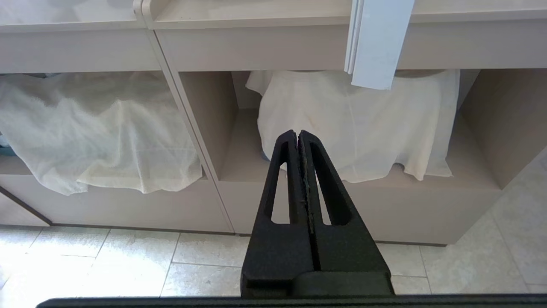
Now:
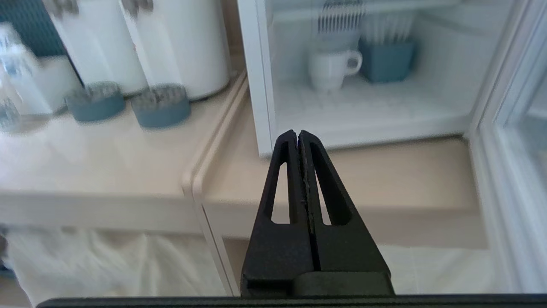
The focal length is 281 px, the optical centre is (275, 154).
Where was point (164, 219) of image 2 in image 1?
[125, 52]
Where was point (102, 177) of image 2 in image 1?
[64, 14]
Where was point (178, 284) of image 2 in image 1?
[155, 146]
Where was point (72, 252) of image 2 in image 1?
[57, 124]
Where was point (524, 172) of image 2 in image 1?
out of view
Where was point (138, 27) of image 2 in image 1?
out of view
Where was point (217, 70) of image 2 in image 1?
out of view
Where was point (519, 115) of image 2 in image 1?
out of view
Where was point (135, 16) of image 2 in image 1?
out of view
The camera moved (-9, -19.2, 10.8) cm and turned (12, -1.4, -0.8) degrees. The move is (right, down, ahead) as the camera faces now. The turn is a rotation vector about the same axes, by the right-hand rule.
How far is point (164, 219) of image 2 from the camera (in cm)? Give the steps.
Match in image 1: (125, 52)
Lens distortion: small
Without the rotation = (125, 52) rotated by (-12, 1.4, 0.8) degrees = (142, 114)
Disparity in y = 114 - 219 = -105 px
Pixels from centre = 114 - 154 = -40 px
Depth = (focal length * move down - pixels from centre * move ahead) / disparity = (281 * (-19.2) - (-40) * 10.8) / (-105) = (-5395.2 - (-432)) / (-105) = -4963.2 / (-105) = 47.3 cm
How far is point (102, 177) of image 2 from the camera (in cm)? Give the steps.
Match in image 1: (64, 14)
Lens distortion: small
Without the rotation = (64, 14) rotated by (-12, 1.4, 0.8) degrees = (91, 81)
Disparity in y = 81 - 177 = -96 px
Pixels from centre = 81 - 154 = -73 px
Depth = (focal length * move down - pixels from centre * move ahead) / disparity = (281 * (-19.2) - (-73) * 10.8) / (-96) = (-5395.2 - (-788.4)) / (-96) = -4606.8 / (-96) = 48.0 cm
